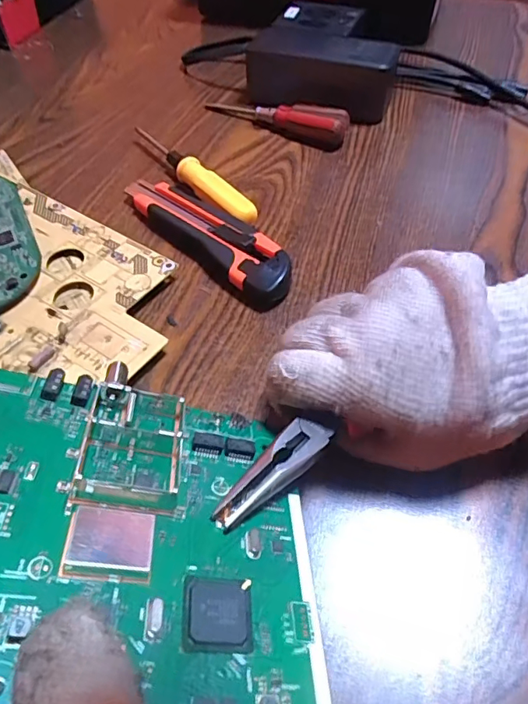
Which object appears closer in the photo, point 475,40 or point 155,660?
point 155,660

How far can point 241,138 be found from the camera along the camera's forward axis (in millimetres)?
444

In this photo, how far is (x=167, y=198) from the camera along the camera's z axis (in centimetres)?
37.2

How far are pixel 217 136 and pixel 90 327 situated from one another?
0.792 ft

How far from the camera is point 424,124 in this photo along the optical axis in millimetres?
455

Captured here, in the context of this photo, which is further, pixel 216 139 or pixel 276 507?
pixel 216 139

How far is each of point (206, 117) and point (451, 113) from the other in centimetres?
22.6

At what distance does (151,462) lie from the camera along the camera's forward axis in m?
0.20

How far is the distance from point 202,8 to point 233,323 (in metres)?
0.57

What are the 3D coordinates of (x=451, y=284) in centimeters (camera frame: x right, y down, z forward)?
(7.8, -2.8, 21.2)

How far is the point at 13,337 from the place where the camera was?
28.9 cm

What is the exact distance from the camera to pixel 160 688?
144mm

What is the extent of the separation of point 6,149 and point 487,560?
1.500ft

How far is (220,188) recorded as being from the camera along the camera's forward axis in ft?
1.21

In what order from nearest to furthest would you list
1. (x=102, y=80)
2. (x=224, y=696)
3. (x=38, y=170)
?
(x=224, y=696)
(x=38, y=170)
(x=102, y=80)

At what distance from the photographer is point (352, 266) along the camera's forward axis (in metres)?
0.34

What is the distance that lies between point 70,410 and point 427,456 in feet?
0.50

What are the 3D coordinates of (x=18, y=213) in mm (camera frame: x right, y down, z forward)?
(-169, -95, 351)

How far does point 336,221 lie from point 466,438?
0.681 feet

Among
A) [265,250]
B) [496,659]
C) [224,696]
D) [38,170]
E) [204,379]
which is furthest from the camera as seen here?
[38,170]

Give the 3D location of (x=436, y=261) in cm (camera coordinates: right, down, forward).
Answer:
(7.5, -3.9, 22.2)

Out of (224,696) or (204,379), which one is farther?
(204,379)

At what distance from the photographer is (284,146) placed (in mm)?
436
